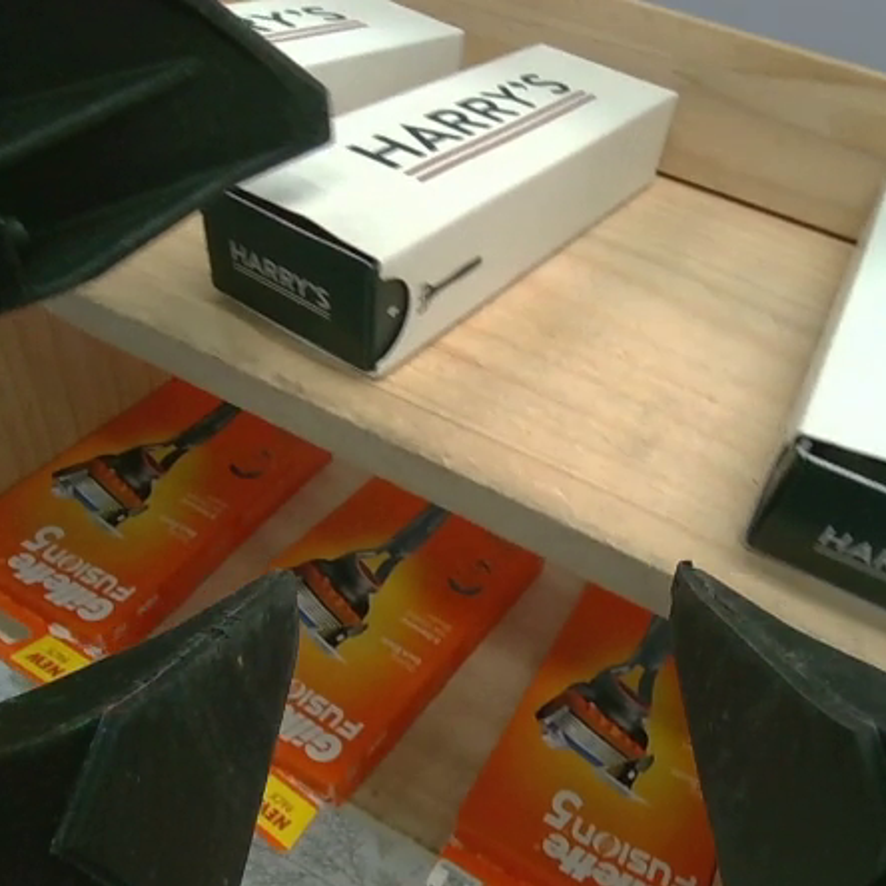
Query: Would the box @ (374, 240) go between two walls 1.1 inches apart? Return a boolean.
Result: false
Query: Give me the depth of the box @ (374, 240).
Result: The depth is 17.4 centimeters.
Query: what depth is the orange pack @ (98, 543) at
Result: Its depth is about 37.4 centimeters.
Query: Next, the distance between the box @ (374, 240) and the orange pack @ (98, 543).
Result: Around 27.1 centimeters, point to point.
